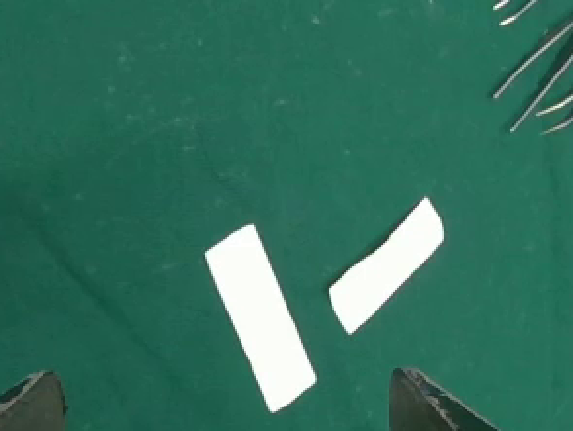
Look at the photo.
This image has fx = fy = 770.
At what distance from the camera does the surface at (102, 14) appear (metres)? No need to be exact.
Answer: 0.25 m
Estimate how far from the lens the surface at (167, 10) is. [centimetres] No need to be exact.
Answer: 26 cm
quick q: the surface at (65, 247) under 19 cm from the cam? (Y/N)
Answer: N
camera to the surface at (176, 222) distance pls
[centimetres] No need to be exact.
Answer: 27 cm
